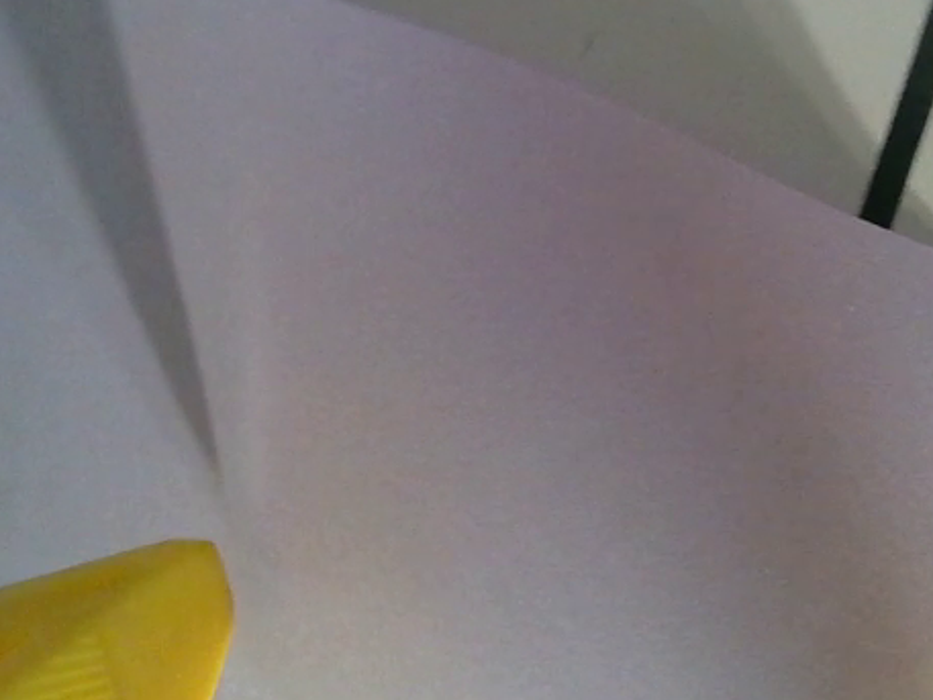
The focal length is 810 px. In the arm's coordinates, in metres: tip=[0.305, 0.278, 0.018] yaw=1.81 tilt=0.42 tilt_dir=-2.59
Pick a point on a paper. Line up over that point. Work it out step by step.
Paper: pixel (580, 445)
Spot straight below the gripper: (608, 553)
Offset right in the picture ~ -0.003 m
Offset up in the picture ~ 0.014 m
Picture right, in the arm's axes = (cos(yaw), sin(yaw)) = (cos(1.81), sin(1.81)) = (-0.237, 0.972)
Picture up, in the arm's axes = (-sin(yaw), cos(yaw)) = (-0.972, -0.237)
Move = offset right * picture right + offset up * picture up = -0.003 * (-0.237, 0.972) + 0.014 * (-0.972, -0.237) = (-0.013, -0.006) m
New position = tip + move = (0.305, 0.278) + (-0.013, -0.006) = (0.292, 0.272) m
Distance to move = sqrt((-0.013)**2 + (-0.006)**2) = 0.014 m
Lined up before the move (within 0.02 m)? 0.014 < 0.02, so yes
